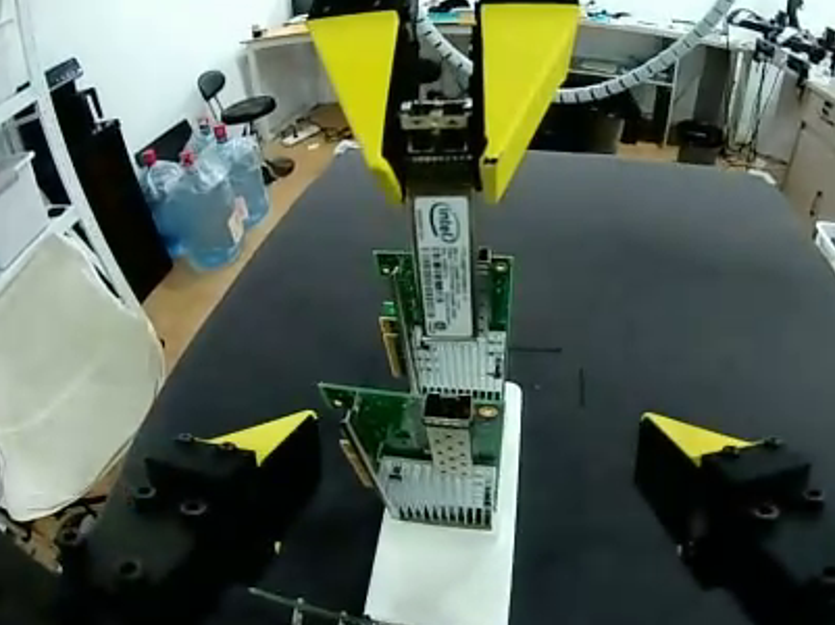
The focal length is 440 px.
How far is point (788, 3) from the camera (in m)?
1.448
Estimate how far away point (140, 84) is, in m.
1.566
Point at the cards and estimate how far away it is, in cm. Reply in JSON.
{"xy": [423, 457], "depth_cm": 16.4}
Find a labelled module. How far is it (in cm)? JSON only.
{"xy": [440, 246], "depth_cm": 11.2}
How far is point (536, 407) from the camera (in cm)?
30.3
